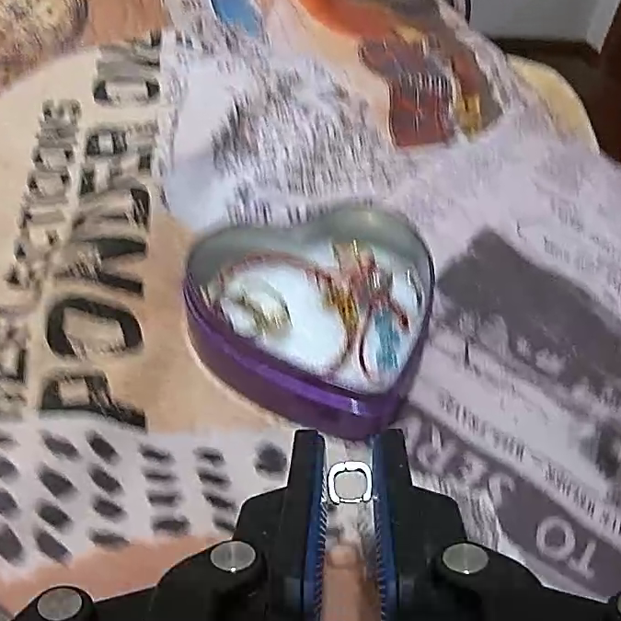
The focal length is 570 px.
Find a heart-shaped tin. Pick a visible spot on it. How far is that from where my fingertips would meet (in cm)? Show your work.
Where the fingertips would meet: at (352, 453), depth ≈ 13.1 cm
Heart-shaped tin: at (313, 316), depth ≈ 21.8 cm
Ahead = object depth − fingertip depth = 21.8 − 13.1 = 8.7 cm
Right of the fingertips ≈ -1.5 cm
Down from the fingertips ≈ -3.1 cm
Distance = √(ahead² + right² + down²) = √(8.7² + (-1.5)² + (-3.1)²) = 9.4 cm
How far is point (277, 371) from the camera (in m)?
0.19
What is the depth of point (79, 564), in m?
0.14
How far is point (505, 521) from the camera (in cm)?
18.6
